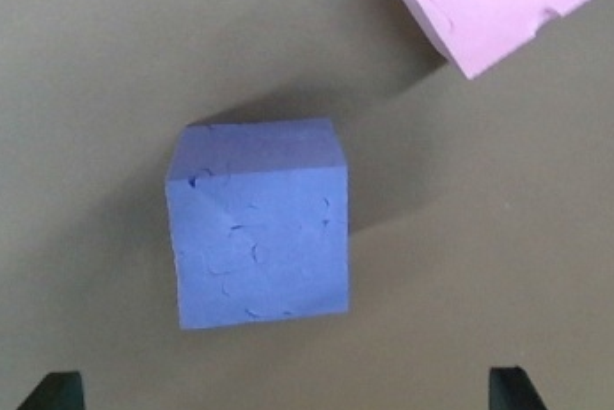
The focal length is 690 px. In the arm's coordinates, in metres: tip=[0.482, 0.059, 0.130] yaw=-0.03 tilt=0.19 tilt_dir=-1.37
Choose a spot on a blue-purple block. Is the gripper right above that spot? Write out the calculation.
Blue-purple block: pixel (256, 189)
Going straight down, the gripper lands at: (290, 230)
Gap right in the picture ≈ -0.010 m
Gap up in the picture ≈ 0.016 m
Picture right, in the arm's axes = (cos(yaw), sin(yaw)) = (cos(-0.03), sin(-0.03)) = (1.000, -0.030)
Picture up, in the arm's axes = (-sin(yaw), cos(yaw)) = (0.030, 1.000)
Move = gap right · picture right + gap up · picture up = -0.010 · (1.000, -0.030) + 0.016 · (0.030, 1.000) = (-0.010, 0.016) m
New position = tip + move = (0.482, 0.059) + (-0.010, 0.016) = (0.472, 0.075) m
Distance to move = √((-0.010)² + 0.016²) = 0.019 m
Lined up (within 0.02 m)? 0.019 < 0.02, so yes
